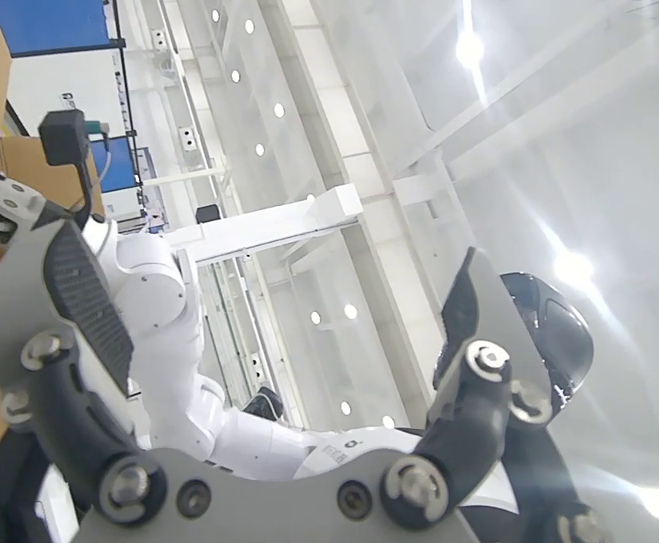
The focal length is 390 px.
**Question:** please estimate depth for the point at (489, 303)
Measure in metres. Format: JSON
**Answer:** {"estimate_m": 0.106}

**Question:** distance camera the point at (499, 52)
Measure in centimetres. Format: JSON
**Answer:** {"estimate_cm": 430.6}

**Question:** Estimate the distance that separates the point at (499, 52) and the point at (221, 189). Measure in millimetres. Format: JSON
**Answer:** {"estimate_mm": 4813}

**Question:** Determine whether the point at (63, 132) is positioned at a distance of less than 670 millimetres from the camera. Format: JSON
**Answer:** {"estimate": true}

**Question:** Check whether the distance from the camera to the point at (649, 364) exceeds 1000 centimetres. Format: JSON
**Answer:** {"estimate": false}

